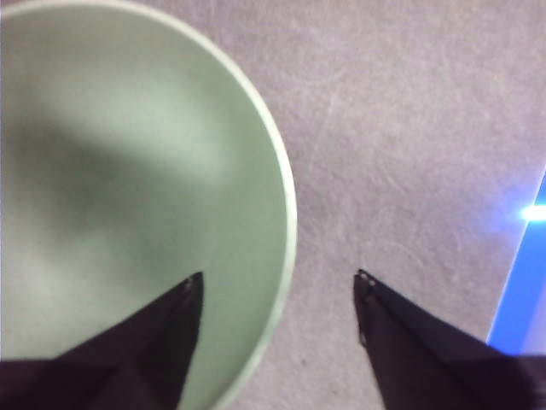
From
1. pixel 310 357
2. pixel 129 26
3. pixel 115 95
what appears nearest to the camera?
pixel 129 26

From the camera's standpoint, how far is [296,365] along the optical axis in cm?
24.5

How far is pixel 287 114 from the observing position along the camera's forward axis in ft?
0.809

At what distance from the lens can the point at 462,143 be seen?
25.2 cm

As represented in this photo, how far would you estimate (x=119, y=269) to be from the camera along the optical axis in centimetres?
22.4

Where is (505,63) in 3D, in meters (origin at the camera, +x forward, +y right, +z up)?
(0.254, 0.148, 0.093)

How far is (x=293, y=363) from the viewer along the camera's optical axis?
0.245 metres

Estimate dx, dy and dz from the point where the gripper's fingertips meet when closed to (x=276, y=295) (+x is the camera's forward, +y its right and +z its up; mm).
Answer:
(16, -1, -8)

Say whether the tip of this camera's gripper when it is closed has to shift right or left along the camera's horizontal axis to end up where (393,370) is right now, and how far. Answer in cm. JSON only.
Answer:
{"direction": "right", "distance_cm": 3.0}

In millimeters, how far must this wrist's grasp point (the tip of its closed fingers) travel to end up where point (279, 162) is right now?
42

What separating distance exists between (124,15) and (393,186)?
0.179 m

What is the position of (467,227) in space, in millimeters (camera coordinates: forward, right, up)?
(252, 121, -14)

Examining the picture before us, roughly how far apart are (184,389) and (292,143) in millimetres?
151

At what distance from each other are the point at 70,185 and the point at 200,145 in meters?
0.081

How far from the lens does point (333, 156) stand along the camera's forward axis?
248 millimetres

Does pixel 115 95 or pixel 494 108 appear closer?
pixel 115 95

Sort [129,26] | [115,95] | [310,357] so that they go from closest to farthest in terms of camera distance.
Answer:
[129,26] < [115,95] < [310,357]

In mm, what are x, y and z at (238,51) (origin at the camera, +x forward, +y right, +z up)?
(245, -26, 97)

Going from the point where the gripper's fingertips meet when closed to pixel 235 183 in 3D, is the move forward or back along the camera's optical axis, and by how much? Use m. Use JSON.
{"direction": "forward", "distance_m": 0.054}

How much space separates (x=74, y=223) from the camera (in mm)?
219

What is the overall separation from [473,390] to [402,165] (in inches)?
7.76

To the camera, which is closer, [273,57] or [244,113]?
[244,113]

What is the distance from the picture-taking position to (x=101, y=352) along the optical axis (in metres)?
0.082

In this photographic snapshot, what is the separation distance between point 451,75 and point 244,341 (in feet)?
0.688

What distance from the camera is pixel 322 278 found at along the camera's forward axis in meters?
0.247

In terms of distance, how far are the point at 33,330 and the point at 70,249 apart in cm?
4.8

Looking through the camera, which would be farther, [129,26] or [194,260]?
[194,260]
